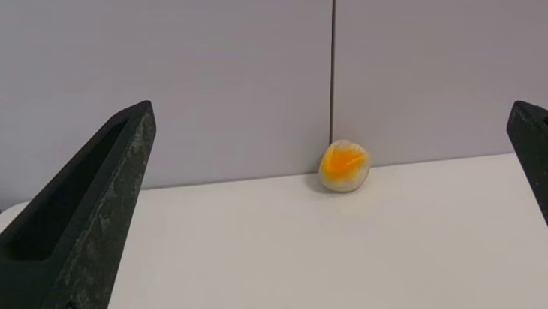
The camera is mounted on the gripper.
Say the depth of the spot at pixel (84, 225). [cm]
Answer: 8cm
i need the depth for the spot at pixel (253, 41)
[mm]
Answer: 534mm
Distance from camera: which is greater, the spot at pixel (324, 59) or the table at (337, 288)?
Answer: The spot at pixel (324, 59)
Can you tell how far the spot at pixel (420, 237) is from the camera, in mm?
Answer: 515mm
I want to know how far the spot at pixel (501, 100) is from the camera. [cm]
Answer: 61cm
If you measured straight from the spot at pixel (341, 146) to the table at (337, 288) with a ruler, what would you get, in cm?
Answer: 19cm
